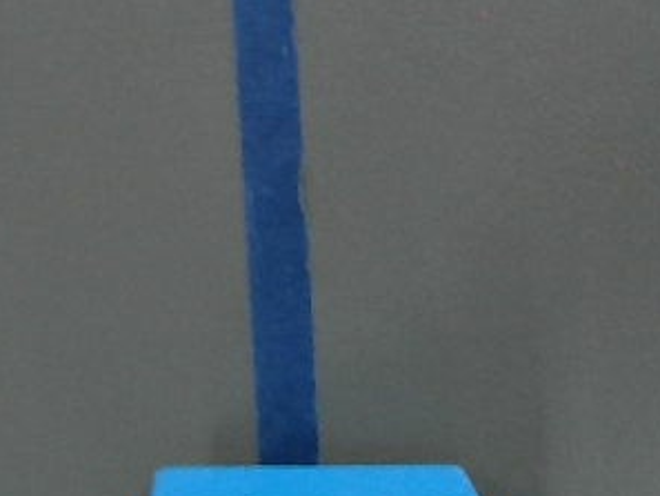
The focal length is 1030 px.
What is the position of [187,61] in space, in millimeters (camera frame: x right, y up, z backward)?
(-23, 30, -164)

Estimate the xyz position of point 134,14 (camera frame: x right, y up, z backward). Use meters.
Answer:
(-0.032, 0.038, -0.163)

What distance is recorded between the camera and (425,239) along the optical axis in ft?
0.55

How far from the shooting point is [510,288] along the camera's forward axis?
169 mm

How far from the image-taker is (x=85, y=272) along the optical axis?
16.9cm

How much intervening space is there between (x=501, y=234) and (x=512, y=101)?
0.02 metres

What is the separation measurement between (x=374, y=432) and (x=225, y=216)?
43mm

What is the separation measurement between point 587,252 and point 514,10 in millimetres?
40

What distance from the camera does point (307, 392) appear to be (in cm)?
17.2

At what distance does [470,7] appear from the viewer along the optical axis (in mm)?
163

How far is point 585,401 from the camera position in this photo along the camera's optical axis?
17.2cm

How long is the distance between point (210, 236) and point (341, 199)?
2.2 centimetres

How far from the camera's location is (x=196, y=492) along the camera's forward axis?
0.469 feet

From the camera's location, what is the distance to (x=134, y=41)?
6.45 inches

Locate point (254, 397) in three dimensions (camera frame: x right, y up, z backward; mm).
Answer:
(-13, -24, -172)

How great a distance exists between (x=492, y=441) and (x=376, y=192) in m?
0.04

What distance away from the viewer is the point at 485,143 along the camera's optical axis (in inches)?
6.54

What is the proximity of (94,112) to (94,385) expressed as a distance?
4.6 centimetres
